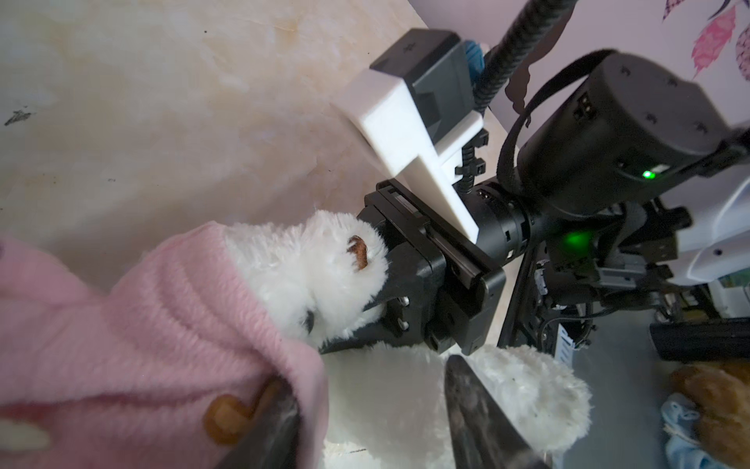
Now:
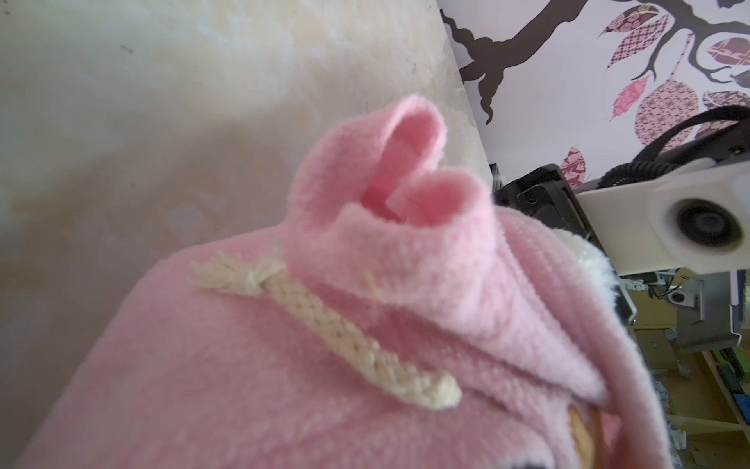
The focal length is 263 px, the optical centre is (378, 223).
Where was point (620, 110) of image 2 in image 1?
[706, 59]
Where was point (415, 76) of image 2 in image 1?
hidden
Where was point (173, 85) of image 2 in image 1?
[137, 194]
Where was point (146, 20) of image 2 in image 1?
[124, 163]
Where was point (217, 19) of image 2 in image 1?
[173, 145]
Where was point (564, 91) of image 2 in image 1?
hidden
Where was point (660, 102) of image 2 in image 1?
out of view
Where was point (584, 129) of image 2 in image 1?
hidden
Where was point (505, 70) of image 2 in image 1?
[530, 68]
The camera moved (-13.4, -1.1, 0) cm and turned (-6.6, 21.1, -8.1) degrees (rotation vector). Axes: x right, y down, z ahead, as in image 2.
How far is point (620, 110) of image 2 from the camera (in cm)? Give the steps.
Same point in image 1: (706, 59)
Lens distortion: small, but non-square pixels can throw off triangulation
Estimated depth ≈ 53.8 cm
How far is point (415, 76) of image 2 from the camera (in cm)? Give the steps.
Same point in image 1: hidden, so can't triangulate
Estimated depth ≈ 33.3 cm
